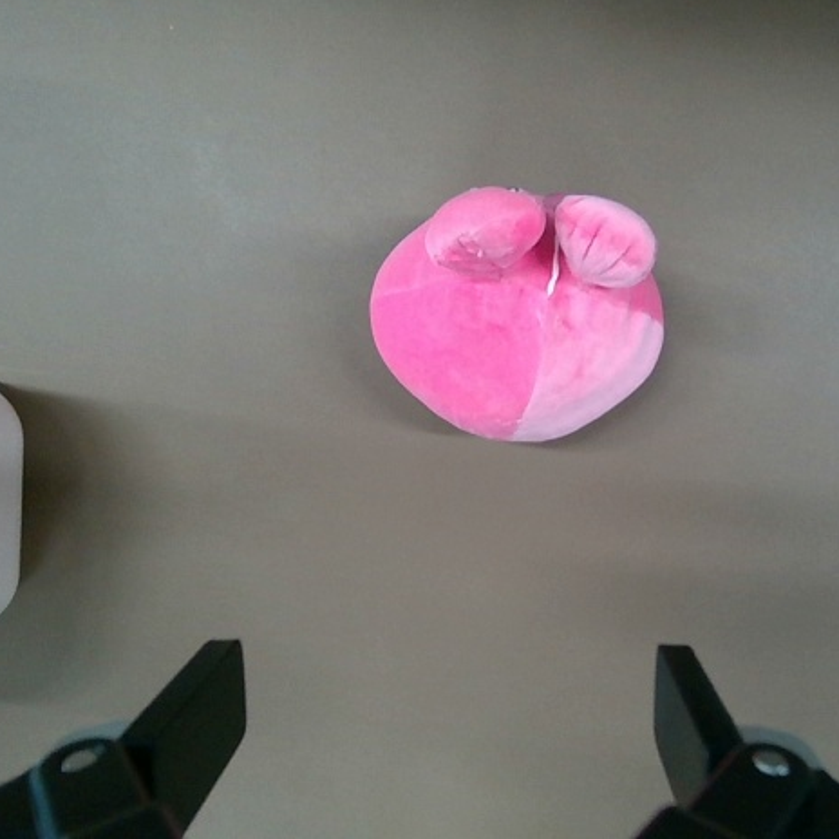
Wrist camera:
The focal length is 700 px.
Operator: right of the claw: the toy seen at (518,313)?
Robot: yes
Operator: Up-down offset from the TCP line to the toy seen at (518,313), per the wrist camera, in m?
Robot: up: 0.085
Operator: Determine the axial distance between the fingertips and the toy seen at (518,313). Use m.
Robot: 0.222
